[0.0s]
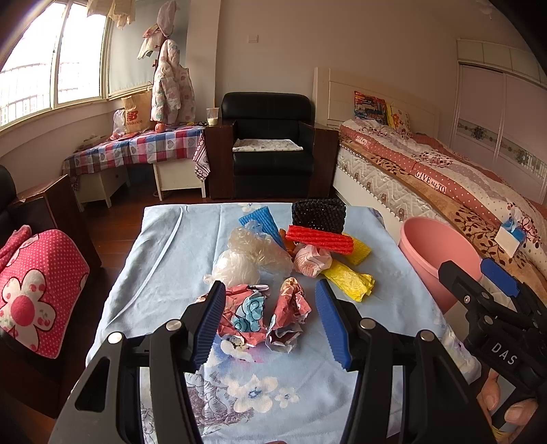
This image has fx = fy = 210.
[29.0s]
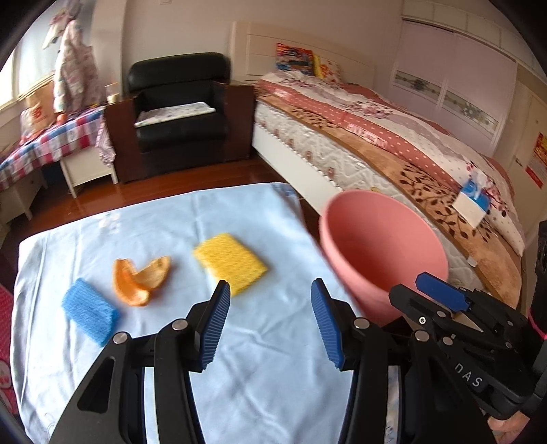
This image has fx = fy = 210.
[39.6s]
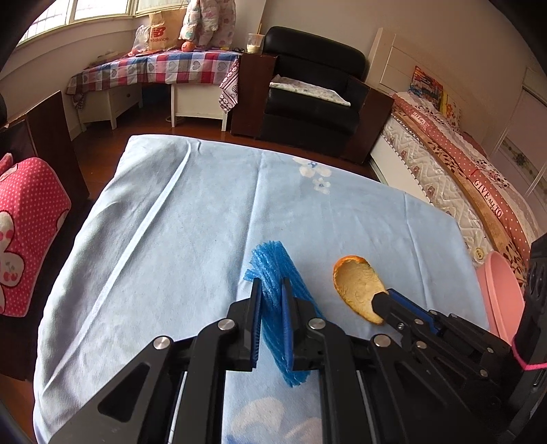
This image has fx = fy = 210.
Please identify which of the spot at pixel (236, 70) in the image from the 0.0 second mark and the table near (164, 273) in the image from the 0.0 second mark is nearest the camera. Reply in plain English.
The table near (164, 273) in the image from the 0.0 second mark, by the look of it.
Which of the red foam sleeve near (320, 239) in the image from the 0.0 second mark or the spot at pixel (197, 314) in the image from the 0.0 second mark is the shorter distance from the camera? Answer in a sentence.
That would be the spot at pixel (197, 314) in the image from the 0.0 second mark.
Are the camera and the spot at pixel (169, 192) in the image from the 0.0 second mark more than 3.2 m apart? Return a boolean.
false
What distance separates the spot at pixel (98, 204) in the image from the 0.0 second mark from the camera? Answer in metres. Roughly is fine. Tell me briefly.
Depth: 1.4 m.
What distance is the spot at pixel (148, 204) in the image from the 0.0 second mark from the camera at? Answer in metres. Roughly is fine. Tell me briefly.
Estimated at 1.5 m.
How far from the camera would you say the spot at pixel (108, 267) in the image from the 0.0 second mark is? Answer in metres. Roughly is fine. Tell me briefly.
Depth: 0.9 m.
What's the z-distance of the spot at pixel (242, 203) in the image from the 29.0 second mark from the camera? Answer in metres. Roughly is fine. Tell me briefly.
Close to 0.3 m.
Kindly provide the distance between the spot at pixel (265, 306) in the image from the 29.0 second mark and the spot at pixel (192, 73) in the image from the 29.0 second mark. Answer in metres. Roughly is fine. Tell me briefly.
About 1.7 m, straight-line.
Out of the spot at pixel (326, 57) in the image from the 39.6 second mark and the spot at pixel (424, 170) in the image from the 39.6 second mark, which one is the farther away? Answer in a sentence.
The spot at pixel (326, 57) in the image from the 39.6 second mark is the farther one.
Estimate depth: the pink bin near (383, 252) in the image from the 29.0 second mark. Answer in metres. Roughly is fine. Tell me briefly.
0.4 m.
